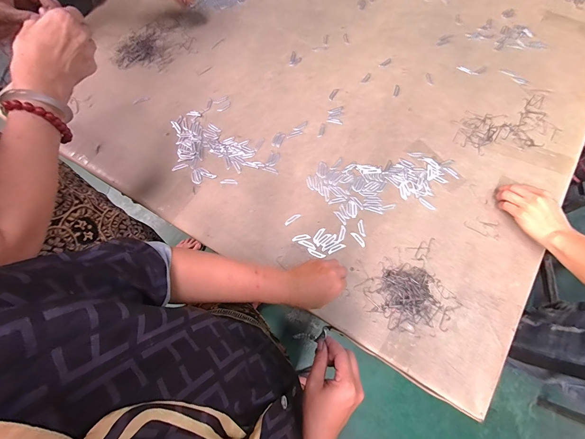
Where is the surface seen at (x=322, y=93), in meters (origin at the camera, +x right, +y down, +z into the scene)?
(0.071, -0.297, 0.670)

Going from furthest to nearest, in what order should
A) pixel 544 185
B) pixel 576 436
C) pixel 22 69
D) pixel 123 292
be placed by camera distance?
pixel 576 436, pixel 544 185, pixel 22 69, pixel 123 292

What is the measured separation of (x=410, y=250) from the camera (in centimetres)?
54.6

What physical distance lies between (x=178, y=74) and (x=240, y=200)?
384 mm

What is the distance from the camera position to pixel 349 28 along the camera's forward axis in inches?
29.29

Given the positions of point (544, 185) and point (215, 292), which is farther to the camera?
point (544, 185)

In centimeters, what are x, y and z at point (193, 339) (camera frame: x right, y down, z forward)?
(-9.8, 11.9, 28.1)

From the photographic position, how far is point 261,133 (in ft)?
2.10

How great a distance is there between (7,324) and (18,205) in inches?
7.05

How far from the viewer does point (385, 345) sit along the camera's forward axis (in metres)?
0.49

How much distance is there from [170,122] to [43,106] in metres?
0.34

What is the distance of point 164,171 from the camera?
621mm

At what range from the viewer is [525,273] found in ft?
1.74

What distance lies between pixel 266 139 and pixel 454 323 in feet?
1.70

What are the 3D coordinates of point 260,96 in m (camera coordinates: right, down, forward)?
(-0.075, -0.293, 0.679)

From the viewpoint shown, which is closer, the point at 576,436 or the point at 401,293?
the point at 401,293

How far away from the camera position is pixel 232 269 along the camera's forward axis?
406 millimetres

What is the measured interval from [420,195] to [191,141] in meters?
0.50

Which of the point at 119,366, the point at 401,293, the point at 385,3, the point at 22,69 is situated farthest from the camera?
the point at 385,3

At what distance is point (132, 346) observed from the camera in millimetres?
234

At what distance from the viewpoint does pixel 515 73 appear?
0.67m

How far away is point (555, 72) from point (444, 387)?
2.454 feet

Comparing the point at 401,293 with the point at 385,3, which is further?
the point at 385,3
